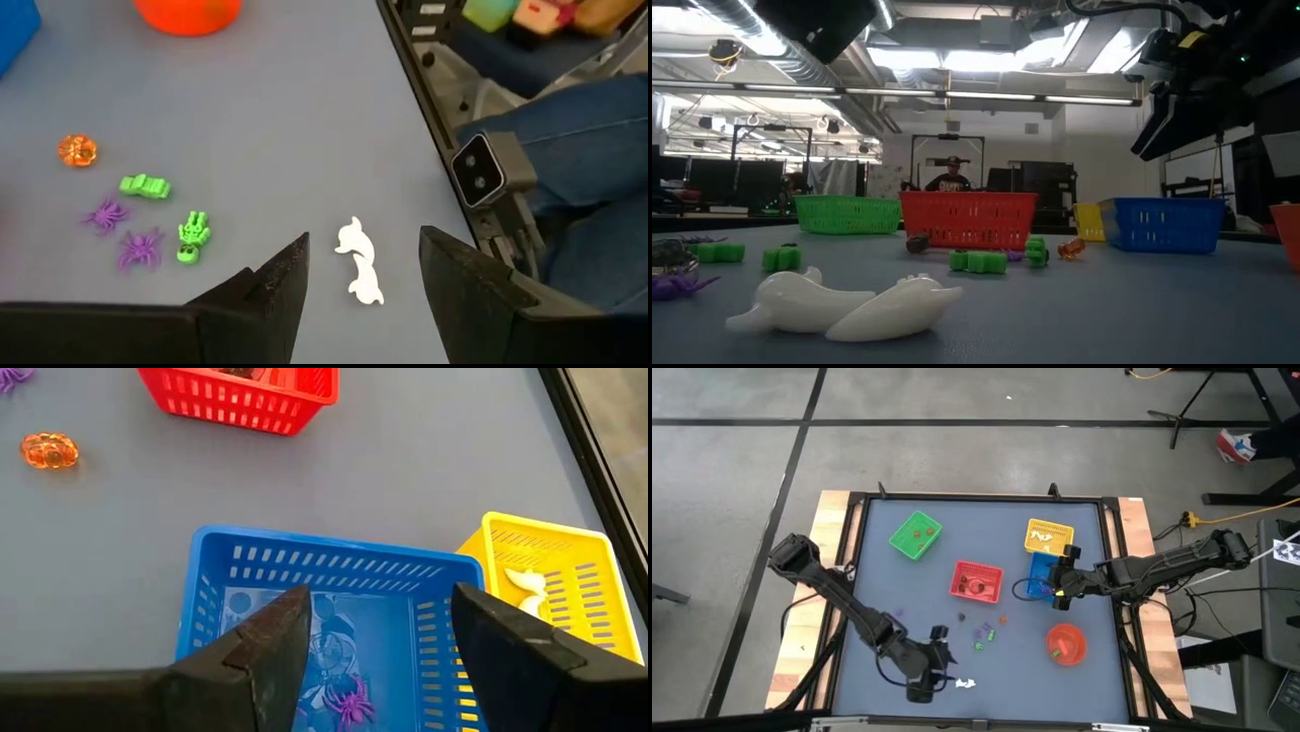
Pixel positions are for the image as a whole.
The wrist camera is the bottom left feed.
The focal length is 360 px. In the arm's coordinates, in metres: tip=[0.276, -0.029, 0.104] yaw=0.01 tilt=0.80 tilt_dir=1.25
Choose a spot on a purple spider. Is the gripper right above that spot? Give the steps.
Purple spider: pixel (348, 705)
Spot straight below the gripper: (303, 644)
Error right in the image: about 0.028 m
Error up in the image: about -0.033 m
Image right, in the arm's axes = (cos(yaw), sin(yaw)) = (cos(0.01), sin(0.01)) = (1.000, 0.010)
Image up, in the arm's axes = (-sin(yaw), cos(yaw)) = (-0.010, 1.000)
Move = error right * image right + error up * image up = 0.028 * (1.000, 0.010) + (-0.033) * (-0.010, 1.000) = (0.028, -0.033) m
Goal = tip + move = (0.276, -0.029) + (0.028, -0.033) = (0.304, -0.062) m
Length of the move = sqrt(0.028^2 + (-0.033)^2) = 0.043 m
Lined up (within 0.02 m)? 0.043 >= 0.02, so no
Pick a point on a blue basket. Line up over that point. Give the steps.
Blue basket: pixel (316, 573)
Spot straight below the gripper: (303, 644)
Error right in the image: about 0.000 m
Error up in the image: about 0.036 m
Image right, in the arm's axes = (cos(yaw), sin(yaw)) = (cos(0.01), sin(0.01)) = (1.000, 0.010)
Image up, in the arm's axes = (-sin(yaw), cos(yaw)) = (-0.010, 1.000)
Move = error right * image right + error up * image up = 0.000 * (1.000, 0.010) + 0.036 * (-0.010, 1.000) = (0.000, 0.036) m
Goal = tip + move = (0.276, -0.029) + (0.000, 0.036) = (0.276, 0.007) m
Length of the move = sqrt(0.000^2 + 0.036^2) = 0.036 m
Lined up before moving (within 0.02 m)? 0.036 >= 0.02, so no
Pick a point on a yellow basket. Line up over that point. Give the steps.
Yellow basket: pixel (572, 568)
Spot straight below the gripper: (303, 644)
Error right in the image: about 0.200 m
Error up in the image: about 0.061 m
Image right, in the arm's axes = (cos(yaw), sin(yaw)) = (cos(0.01), sin(0.01)) = (1.000, 0.010)
Image up, in the arm's axes = (-sin(yaw), cos(yaw)) = (-0.010, 1.000)
Move = error right * image right + error up * image up = 0.200 * (1.000, 0.010) + 0.061 * (-0.010, 1.000) = (0.199, 0.063) m
Goal = tip + move = (0.276, -0.029) + (0.199, 0.063) = (0.475, 0.034) m
Length of the move = sqrt(0.199^2 + 0.063^2) = 0.209 m
Lined up before moving (within 0.02 m)? 0.209 >= 0.02, so no
